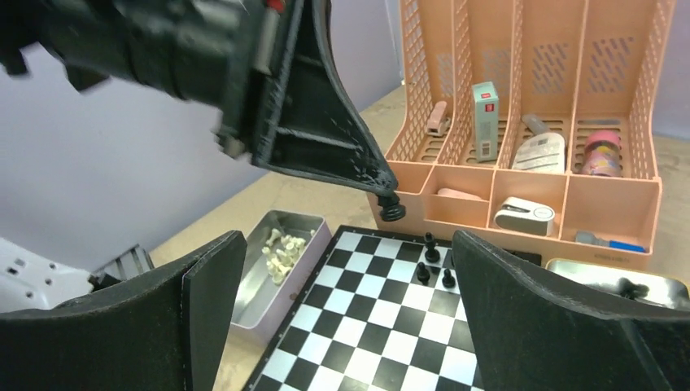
lateral offset of the black pawn located at <432, 256> from the gripper fingers?
Just about 10.5 cm to the right.
fingertips to the black pawn located at <432, 256>, forward component along the gripper's pointing direction only?
Around 14.5 cm forward.
